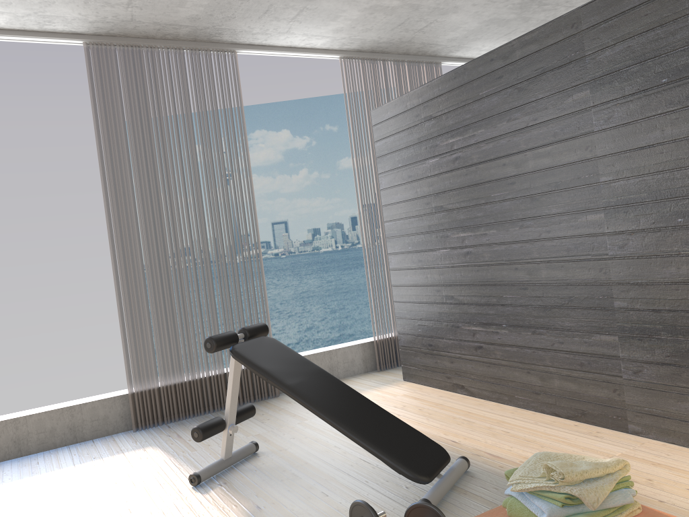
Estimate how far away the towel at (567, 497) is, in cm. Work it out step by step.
Edge pixels: (507, 478), (633, 486)
True size ≈ 48.7 cm
Size in the image = √((633 - 507)² + (486 - 478)²) = 126 px
Focal length ≈ 600 px
Depth = focal length · true size / size in the image = 600 · 48.7 / 126 = 231.9 cm
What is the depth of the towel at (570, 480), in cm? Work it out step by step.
Edge pixels: (511, 475), (615, 484)
True size ≈ 39.8 cm
Size in the image = √((615 - 511)² + (484 - 475)²) = 104 px
Depth = focal length · true size / size in the image = 600 · 39.8 / 104 = 229.6 cm
